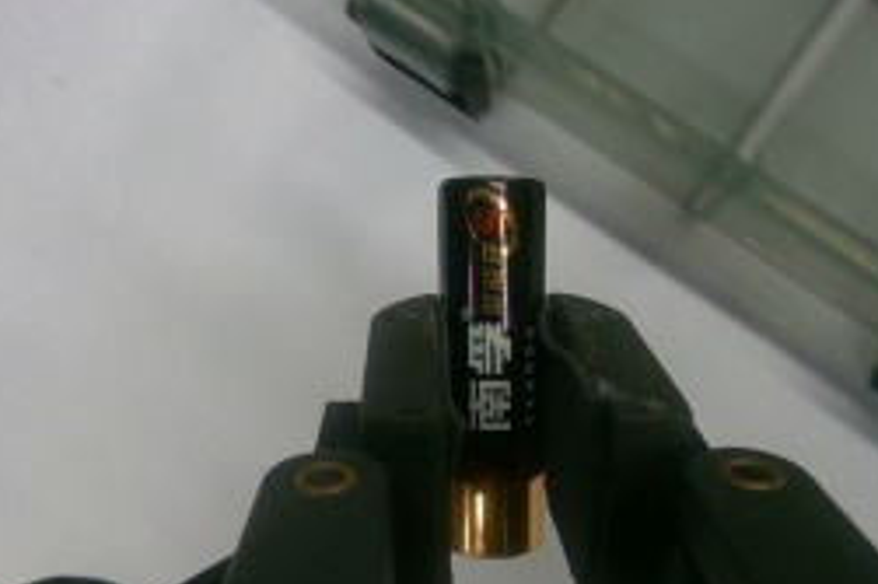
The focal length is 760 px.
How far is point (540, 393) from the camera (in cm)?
9.9
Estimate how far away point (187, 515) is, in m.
0.166
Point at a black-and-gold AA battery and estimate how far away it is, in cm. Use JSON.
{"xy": [491, 208], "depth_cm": 9.6}
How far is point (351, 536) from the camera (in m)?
0.066
